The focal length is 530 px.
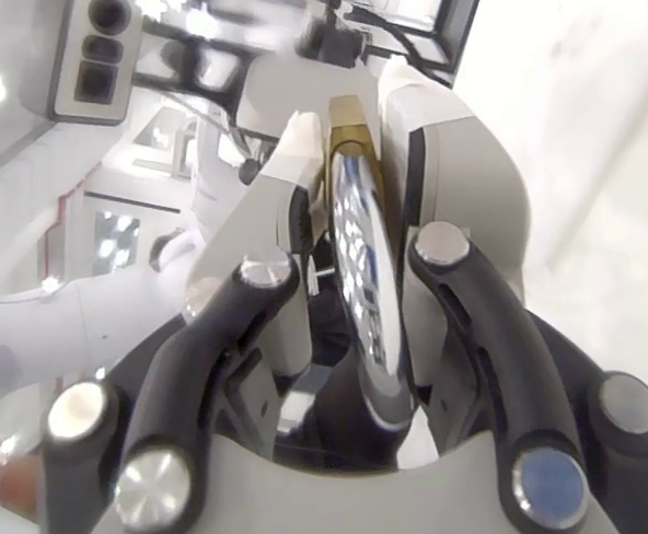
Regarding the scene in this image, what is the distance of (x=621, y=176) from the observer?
261 mm

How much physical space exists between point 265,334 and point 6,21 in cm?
559.7

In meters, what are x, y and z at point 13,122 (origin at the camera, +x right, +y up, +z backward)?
(-2.966, 1.354, -4.986)

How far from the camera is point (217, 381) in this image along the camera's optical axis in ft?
0.249

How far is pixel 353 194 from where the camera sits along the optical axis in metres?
0.102

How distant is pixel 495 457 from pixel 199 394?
3.7 cm

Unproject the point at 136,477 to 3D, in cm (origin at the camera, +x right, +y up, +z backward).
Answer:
(-2.1, -2.3, -6.7)

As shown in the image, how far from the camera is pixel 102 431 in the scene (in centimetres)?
7.9

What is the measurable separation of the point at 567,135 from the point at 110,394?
0.313m

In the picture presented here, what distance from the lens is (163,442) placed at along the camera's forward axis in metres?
0.070

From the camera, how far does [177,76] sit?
0.843ft

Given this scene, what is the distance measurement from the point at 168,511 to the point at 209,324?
2.4cm

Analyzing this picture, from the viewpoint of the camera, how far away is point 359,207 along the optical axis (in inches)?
4.02

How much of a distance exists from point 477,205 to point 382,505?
0.052 meters

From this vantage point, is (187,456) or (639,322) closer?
(187,456)

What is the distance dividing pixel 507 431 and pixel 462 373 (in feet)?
0.053

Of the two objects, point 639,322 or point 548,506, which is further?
point 639,322

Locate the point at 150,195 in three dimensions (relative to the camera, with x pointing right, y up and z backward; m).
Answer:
(-1.900, 0.782, -5.852)

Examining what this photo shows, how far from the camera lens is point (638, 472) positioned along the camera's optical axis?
0.230 ft

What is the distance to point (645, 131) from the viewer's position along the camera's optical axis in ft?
0.800

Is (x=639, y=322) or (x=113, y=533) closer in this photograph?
(x=113, y=533)
